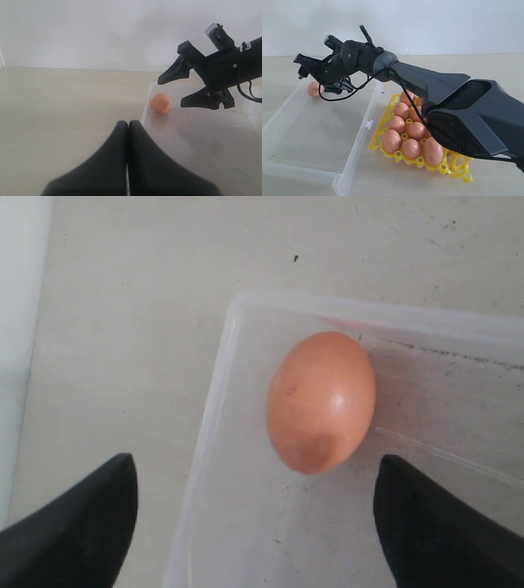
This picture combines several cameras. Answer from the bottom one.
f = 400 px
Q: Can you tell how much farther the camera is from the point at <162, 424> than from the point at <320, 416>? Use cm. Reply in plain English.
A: The distance from the camera to the point at <162, 424> exceeds that to the point at <320, 416> by 16.3 centimetres.
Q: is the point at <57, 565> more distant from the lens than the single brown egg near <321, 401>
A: no
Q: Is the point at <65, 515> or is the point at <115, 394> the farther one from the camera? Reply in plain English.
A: Of the pair the point at <65, 515> and the point at <115, 394>, the one farther out is the point at <115, 394>.
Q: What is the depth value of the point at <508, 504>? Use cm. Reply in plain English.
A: In this image, the depth of the point at <508, 504> is roughly 13.7 centimetres.
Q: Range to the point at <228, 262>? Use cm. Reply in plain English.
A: The point at <228, 262> is at a depth of 26.6 centimetres.
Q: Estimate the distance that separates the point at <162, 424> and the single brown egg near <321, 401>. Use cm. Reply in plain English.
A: The actual distance between the point at <162, 424> and the single brown egg near <321, 401> is close to 19.1 centimetres.
